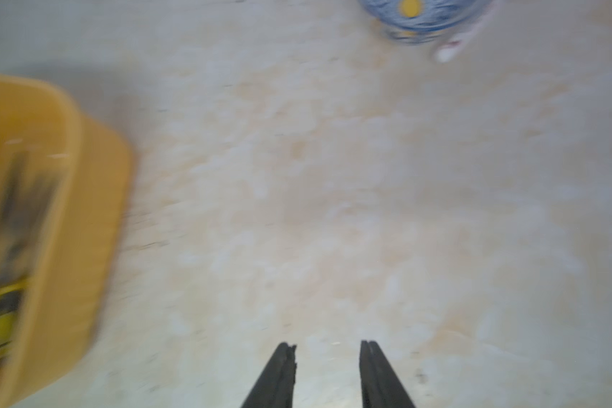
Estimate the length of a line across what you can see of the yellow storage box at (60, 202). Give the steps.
Real span ≈ 21.2 cm
Edges: (60, 90), (60, 376)
Span in pixels = 376 - 90 = 286 px
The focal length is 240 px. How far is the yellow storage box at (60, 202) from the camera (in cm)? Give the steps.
Distance = focal length * real span / span in pixels = 240 * 21.2 / 286 = 17.8 cm
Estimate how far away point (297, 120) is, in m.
0.240
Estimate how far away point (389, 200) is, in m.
0.224
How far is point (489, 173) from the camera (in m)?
0.222
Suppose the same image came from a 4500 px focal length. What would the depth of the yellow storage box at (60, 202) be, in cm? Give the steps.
Distance = focal length * real span / span in pixels = 4500 * 21.2 / 286 = 333.6 cm
